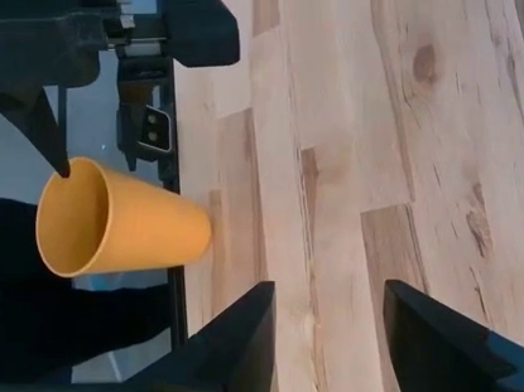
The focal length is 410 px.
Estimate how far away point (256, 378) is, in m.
0.077
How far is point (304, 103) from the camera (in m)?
0.357
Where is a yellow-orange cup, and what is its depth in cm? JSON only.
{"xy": [118, 226], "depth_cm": 27.6}
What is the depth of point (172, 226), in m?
0.332
